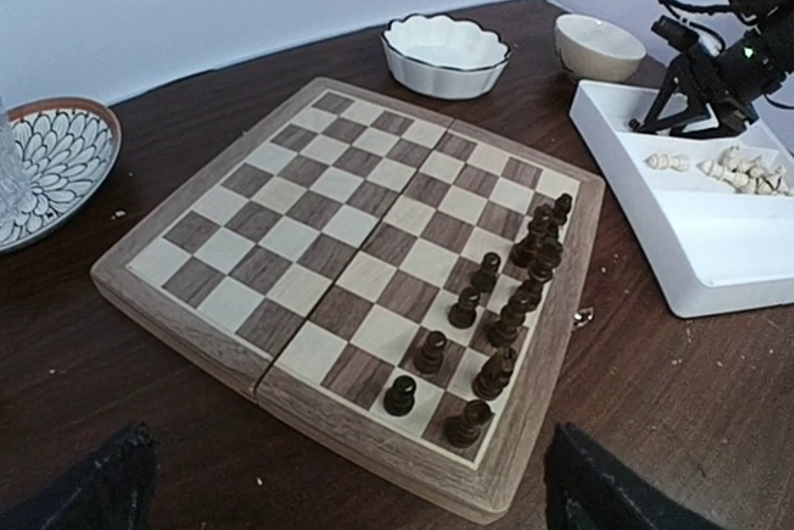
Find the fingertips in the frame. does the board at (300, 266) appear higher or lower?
higher
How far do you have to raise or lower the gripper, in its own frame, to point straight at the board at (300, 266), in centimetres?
down: 7.1 cm
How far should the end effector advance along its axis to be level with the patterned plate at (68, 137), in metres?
~0.335 m
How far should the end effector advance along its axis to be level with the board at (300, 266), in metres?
~0.193 m
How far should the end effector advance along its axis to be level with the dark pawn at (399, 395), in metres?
~0.100 m
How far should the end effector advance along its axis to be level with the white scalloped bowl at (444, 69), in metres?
~0.401 m
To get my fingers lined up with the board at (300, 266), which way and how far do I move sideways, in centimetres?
left: 3.2 cm
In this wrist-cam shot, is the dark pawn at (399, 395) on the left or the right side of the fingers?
right
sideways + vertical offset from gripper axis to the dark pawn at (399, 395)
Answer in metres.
right: 0.023 m, then down: 0.087 m
